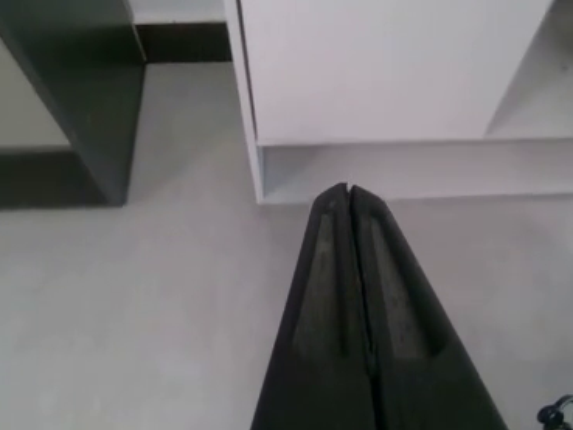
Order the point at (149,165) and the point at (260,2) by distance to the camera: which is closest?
The point at (260,2)
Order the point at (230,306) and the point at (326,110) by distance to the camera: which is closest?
The point at (326,110)
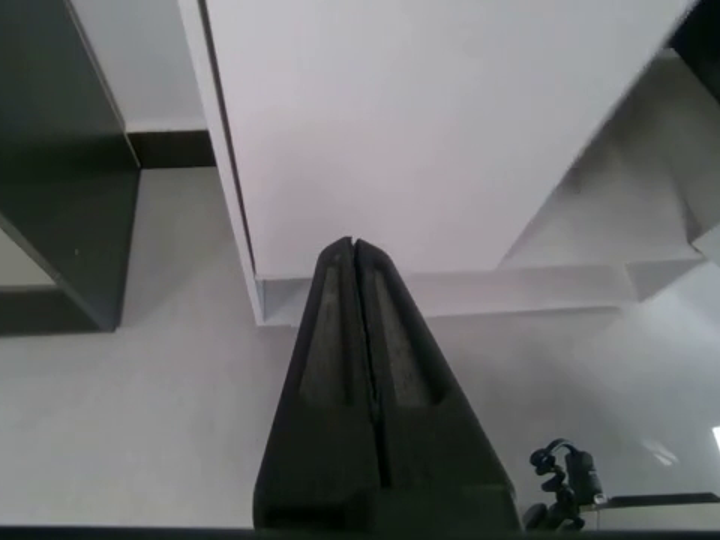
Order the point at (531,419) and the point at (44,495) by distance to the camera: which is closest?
The point at (44,495)
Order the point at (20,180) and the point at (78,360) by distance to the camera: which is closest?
The point at (20,180)
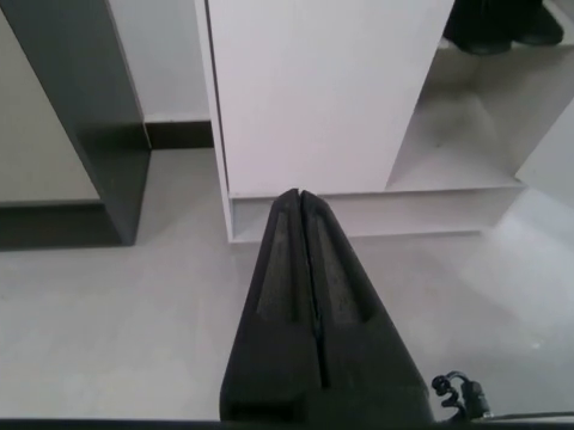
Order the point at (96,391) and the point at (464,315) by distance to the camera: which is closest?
The point at (96,391)
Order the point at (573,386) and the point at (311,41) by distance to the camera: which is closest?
The point at (311,41)
